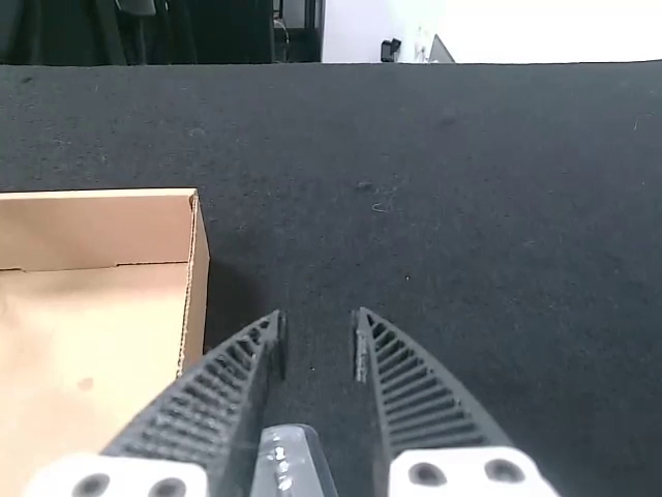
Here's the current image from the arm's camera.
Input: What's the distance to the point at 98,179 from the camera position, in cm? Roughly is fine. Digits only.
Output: 31
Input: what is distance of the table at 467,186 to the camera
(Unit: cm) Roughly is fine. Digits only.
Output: 31
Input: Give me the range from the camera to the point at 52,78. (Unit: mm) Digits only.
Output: 397
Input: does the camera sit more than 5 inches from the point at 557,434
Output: yes
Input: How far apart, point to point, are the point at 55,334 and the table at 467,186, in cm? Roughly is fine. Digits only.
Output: 25
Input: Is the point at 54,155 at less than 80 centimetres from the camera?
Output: yes
